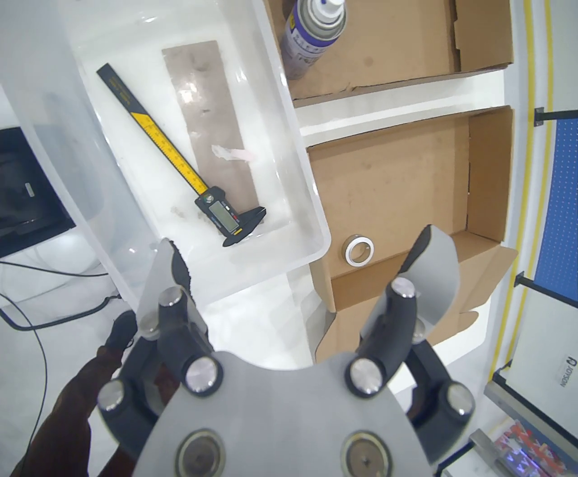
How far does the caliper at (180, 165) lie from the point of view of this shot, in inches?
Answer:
9.6 in.
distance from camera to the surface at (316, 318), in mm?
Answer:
370 mm.
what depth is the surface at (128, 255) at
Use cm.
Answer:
20.8 cm.
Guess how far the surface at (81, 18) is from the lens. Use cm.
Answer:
18.6 cm.
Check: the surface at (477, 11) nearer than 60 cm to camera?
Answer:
Yes.
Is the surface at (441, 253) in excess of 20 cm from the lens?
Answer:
No.
